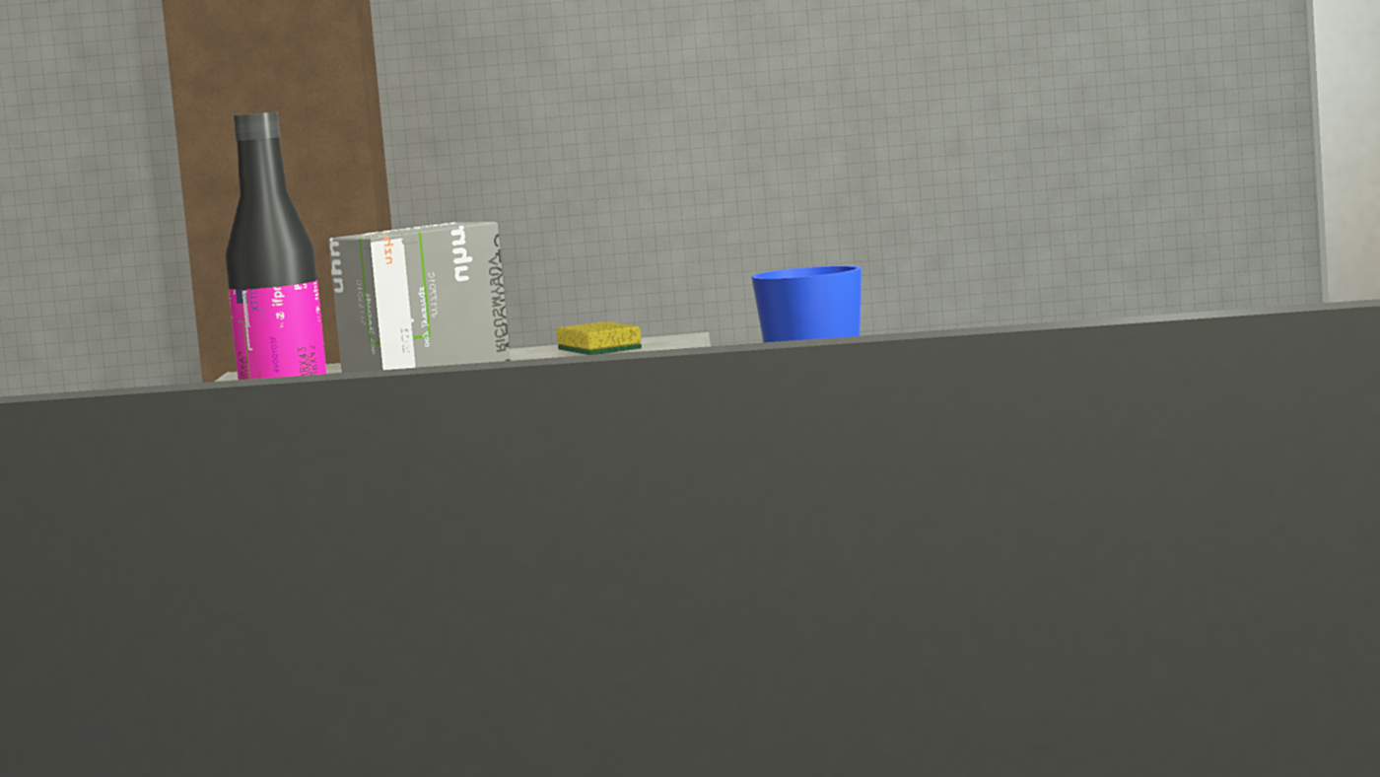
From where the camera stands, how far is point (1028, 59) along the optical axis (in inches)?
172.30

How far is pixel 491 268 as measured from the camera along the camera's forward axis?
52.84 inches

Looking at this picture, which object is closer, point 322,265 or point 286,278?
point 286,278

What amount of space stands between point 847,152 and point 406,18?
0.76 m

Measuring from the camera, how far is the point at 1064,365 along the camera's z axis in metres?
0.85

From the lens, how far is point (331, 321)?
12.188 ft

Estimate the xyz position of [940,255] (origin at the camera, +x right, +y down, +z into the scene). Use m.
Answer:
(0.416, -0.220, 4.415)

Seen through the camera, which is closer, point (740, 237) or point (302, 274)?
point (302, 274)

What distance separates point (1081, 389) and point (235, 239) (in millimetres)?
1037

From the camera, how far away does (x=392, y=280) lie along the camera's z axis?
51.31 inches

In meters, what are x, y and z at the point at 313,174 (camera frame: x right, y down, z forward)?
(-0.521, -0.297, 3.690)

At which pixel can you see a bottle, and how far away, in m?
(270,264), 1.783 m

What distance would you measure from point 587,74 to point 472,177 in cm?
25.5

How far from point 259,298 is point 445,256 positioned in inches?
19.37

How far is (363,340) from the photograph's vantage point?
51.63 inches

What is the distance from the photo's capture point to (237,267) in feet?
5.87

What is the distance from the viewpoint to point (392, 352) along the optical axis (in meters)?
1.30

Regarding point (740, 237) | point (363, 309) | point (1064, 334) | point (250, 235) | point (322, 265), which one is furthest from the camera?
point (740, 237)
